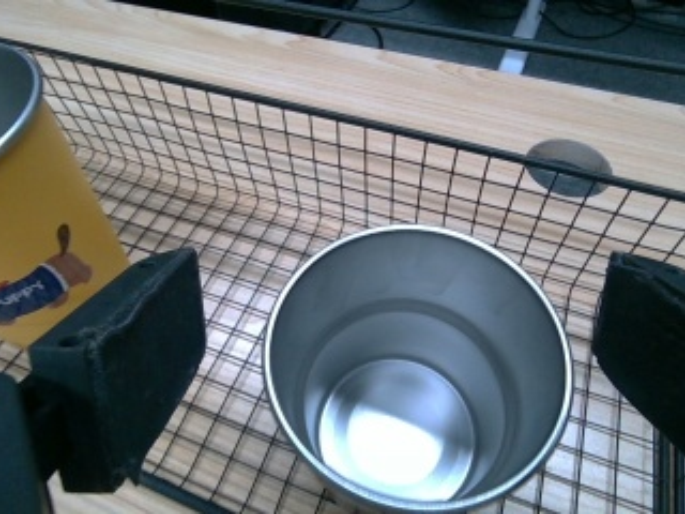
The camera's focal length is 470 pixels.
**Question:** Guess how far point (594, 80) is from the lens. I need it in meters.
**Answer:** 1.319

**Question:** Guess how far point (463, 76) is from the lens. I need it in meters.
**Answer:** 0.330

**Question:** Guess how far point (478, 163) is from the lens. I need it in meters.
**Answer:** 0.277

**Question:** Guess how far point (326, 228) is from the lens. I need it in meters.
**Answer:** 0.254

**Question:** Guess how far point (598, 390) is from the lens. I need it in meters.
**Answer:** 0.193

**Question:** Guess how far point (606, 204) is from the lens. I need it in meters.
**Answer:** 0.254

